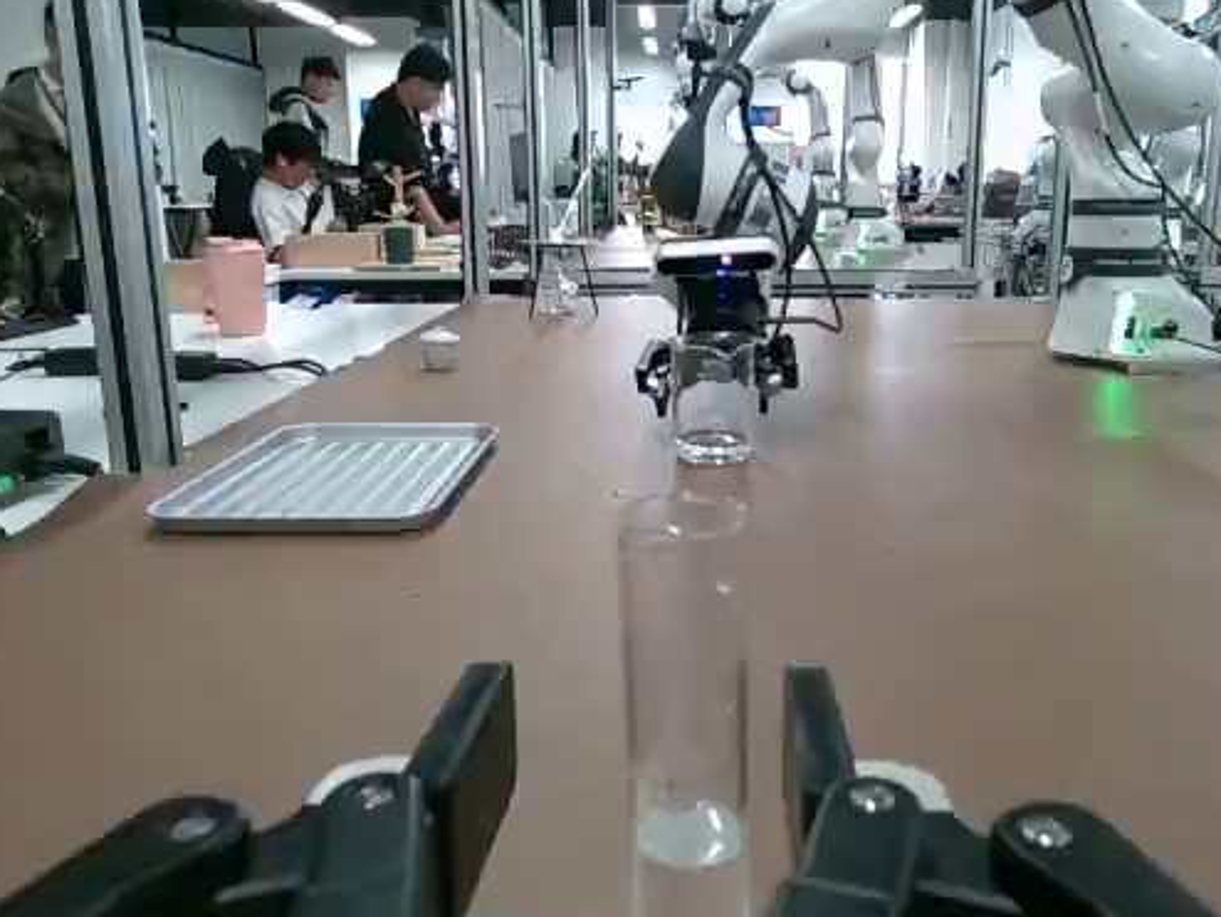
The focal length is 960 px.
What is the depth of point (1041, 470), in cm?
77.2
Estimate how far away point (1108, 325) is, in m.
1.205
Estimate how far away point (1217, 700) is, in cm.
42.6
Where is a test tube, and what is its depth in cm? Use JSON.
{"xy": [685, 732], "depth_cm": 12.5}
